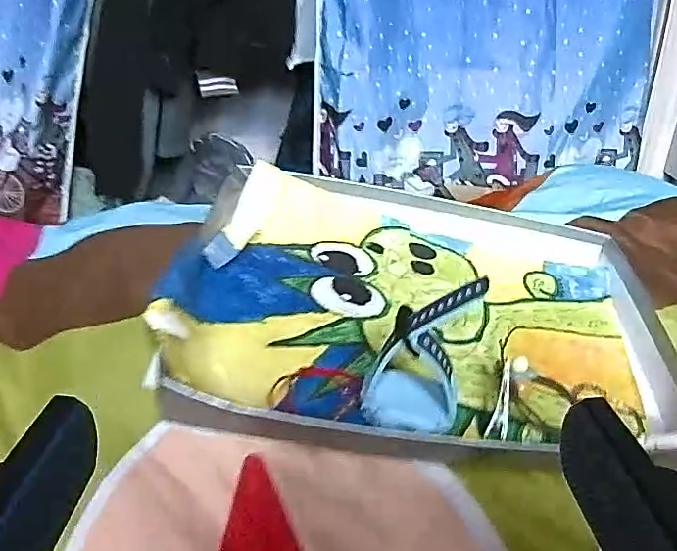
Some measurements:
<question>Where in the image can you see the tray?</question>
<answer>x=663, y=360</answer>
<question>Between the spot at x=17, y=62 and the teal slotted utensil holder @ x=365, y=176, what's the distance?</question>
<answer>Not in the image</answer>
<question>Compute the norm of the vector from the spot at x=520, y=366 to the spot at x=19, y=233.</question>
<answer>48.3 cm</answer>
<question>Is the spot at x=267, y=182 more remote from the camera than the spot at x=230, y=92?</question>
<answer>No</answer>
